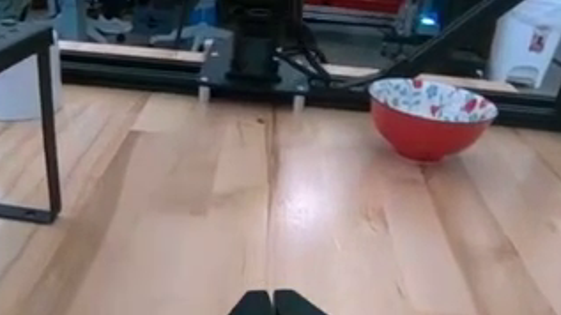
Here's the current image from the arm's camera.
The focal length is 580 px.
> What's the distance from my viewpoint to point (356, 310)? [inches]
~13.8 in.
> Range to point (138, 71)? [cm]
~67.8 cm.
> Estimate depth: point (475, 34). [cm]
~71.3 cm.
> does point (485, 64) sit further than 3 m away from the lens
Yes.
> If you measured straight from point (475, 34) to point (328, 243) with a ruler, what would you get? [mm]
~407 mm.
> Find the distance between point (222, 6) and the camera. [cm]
~63.6 cm.
